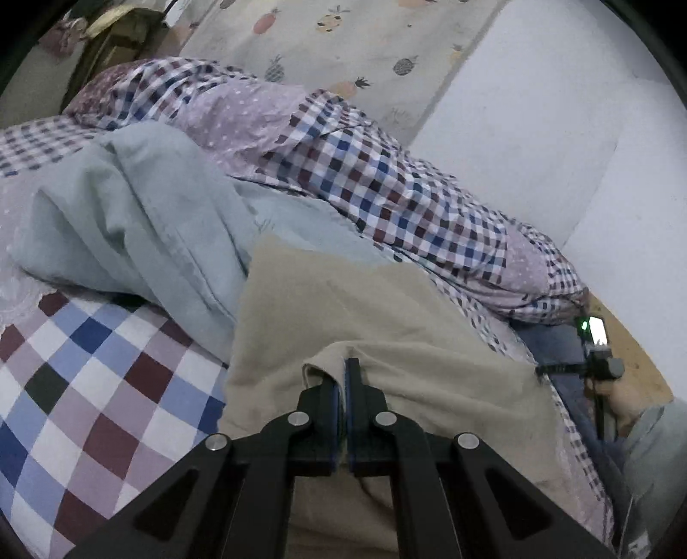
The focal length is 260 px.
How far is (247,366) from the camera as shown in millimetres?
135

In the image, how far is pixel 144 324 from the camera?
0.448 ft

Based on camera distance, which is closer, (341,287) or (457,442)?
(457,442)

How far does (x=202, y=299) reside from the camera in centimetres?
15.5

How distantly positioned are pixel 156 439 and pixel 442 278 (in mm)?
642

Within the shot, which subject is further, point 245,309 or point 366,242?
point 366,242

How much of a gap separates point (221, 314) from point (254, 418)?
0.230 feet

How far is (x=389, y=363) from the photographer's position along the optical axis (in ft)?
0.480

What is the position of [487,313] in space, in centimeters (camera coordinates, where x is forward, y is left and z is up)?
(67.1, -42.9, -4.5)

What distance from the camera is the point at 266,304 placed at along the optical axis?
148 millimetres

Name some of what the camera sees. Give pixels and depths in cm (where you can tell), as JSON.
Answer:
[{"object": "beige garment", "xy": [343, 313], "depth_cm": 16.4}, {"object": "grey sleeve", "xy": [652, 438]}, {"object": "checked bedsheet", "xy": [86, 387]}, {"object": "pale blue-green garment", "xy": [150, 224], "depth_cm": 14.6}, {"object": "pineapple-print curtain", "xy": [343, 38]}, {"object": "white wall", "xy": [536, 128]}]

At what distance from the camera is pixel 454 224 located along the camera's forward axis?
56.9 centimetres

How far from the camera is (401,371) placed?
145mm

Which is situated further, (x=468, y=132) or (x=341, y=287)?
(x=468, y=132)

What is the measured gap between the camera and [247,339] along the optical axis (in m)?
0.138

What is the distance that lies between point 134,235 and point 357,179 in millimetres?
457

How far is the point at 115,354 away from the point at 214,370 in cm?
6.5

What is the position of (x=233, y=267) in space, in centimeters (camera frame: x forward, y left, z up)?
(16.6, 7.0, 2.0)
